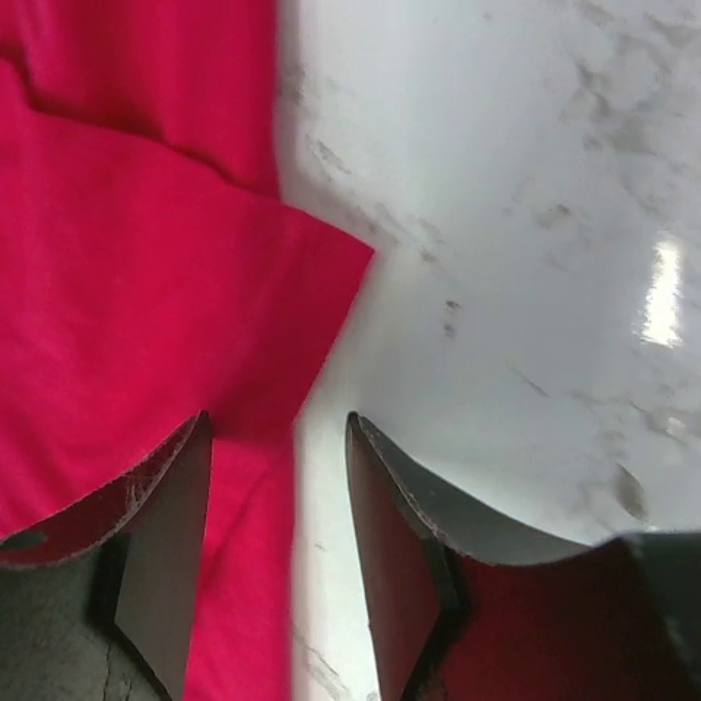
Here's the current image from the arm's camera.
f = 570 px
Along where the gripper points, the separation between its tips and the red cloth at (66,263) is 4 centimeters.
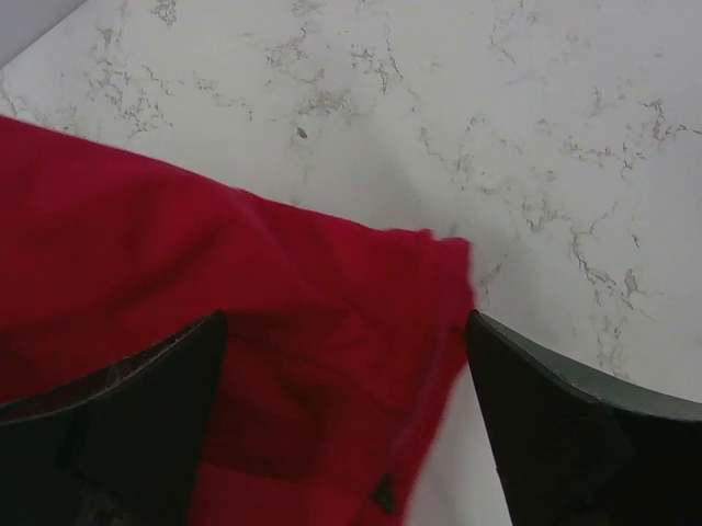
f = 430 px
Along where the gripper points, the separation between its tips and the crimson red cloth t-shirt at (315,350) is 3 centimeters.
